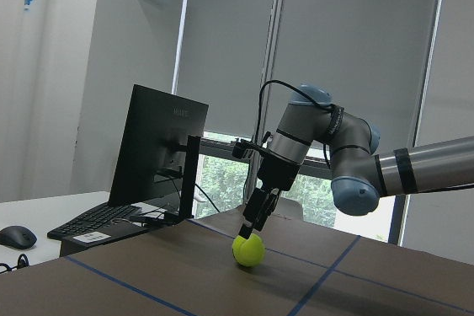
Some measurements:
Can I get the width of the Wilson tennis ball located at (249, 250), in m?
0.064 metres

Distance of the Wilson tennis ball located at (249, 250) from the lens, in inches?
30.9 inches

